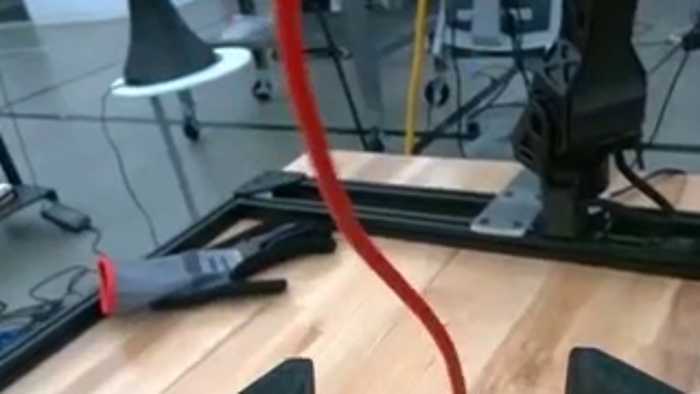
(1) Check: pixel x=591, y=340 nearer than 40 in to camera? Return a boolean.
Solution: True
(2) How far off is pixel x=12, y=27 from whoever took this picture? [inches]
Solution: 211.7 in
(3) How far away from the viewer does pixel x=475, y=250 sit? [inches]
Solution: 25.0 in
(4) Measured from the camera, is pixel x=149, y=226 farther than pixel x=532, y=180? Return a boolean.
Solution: True
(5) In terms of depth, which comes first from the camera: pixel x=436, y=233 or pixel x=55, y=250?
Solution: Pixel x=436, y=233
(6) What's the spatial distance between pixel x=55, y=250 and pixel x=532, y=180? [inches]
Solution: 98.1 in
